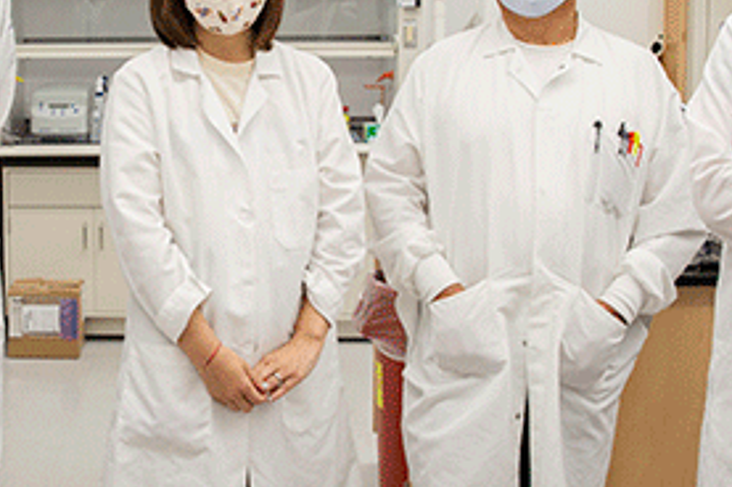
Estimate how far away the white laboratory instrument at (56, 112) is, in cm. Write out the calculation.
Opposite edges: (29, 112), (90, 112)
Physical size ≈ 26.2 cm
Apparent size = 90 - 29 = 61 px
Focal length ≈ 1300 px
Depth = focal length · physical size / apparent size = 1300 · 26.2 / 61 = 558.4 cm
